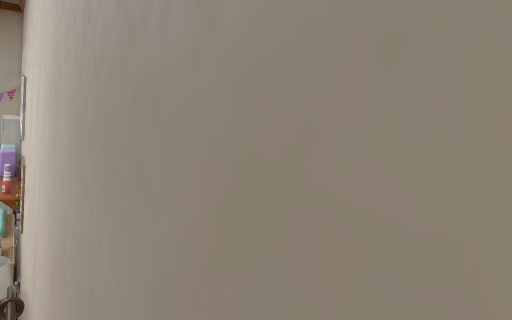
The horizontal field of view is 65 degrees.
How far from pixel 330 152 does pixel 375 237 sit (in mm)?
26

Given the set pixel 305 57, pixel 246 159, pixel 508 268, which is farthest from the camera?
pixel 246 159

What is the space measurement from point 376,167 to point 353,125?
1.3 cm

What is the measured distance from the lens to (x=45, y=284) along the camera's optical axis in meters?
0.909

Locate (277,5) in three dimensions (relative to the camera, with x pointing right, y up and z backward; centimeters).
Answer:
(0.7, 5.1, -13.1)

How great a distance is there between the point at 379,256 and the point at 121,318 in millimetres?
261

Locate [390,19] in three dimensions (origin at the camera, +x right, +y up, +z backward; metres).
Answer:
(0.031, 0.032, -0.091)

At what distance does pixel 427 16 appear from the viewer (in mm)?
83

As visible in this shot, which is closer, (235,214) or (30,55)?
(235,214)

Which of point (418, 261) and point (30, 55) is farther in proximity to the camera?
point (30, 55)

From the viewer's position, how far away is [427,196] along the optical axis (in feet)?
0.269

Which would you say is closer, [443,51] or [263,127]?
[443,51]

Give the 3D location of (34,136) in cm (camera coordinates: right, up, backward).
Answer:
(-87.1, 9.2, -156.7)

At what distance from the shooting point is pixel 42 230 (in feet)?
3.412

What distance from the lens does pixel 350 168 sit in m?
0.101

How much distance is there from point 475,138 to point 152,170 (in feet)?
0.649

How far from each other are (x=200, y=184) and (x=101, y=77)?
264 mm

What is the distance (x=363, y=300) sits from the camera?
0.096 metres

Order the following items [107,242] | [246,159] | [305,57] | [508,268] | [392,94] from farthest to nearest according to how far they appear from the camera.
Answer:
[107,242] > [246,159] > [305,57] > [392,94] > [508,268]

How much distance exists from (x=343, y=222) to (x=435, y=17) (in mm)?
52

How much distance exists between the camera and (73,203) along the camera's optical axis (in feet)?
1.778

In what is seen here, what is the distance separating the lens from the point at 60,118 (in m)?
0.723

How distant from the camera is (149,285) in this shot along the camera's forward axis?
0.790 feet
